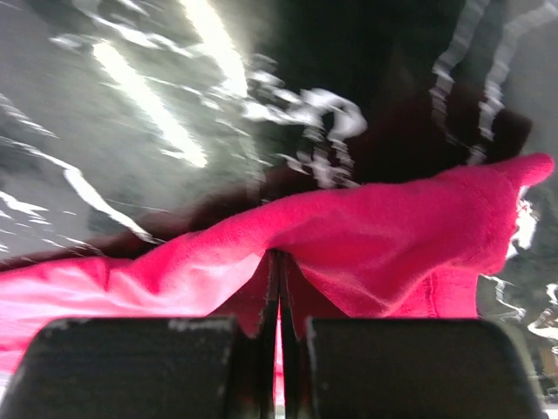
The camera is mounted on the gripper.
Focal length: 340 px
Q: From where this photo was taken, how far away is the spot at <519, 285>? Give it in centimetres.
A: 15.7 centimetres.
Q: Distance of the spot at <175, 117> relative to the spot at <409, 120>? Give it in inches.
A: 2.6 inches.
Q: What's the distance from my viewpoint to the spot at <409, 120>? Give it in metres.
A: 0.091 metres.
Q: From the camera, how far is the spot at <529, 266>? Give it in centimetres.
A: 14.3 centimetres.
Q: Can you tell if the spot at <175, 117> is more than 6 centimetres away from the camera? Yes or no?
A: Yes.
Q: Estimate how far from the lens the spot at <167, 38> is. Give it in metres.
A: 0.079 metres.
